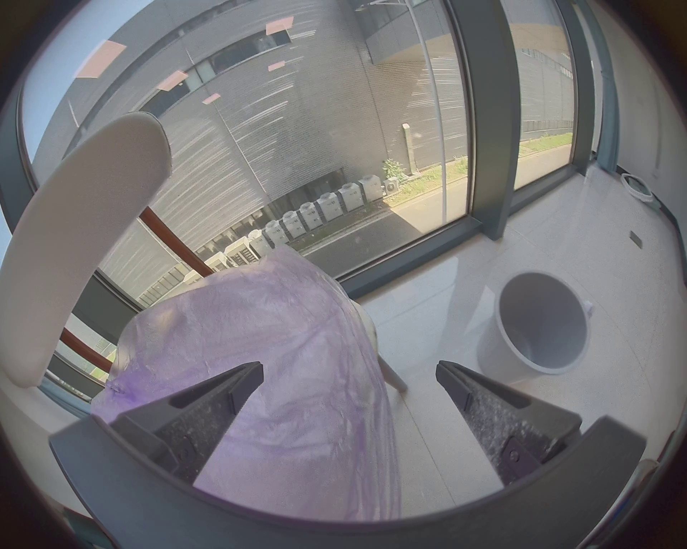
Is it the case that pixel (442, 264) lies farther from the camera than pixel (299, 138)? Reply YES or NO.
YES

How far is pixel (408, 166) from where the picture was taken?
532 millimeters

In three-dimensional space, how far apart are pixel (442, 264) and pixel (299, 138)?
641 millimeters

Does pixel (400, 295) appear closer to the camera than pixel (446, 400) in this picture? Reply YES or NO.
NO

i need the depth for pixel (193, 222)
435 millimeters

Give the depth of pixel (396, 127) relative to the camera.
439 millimeters

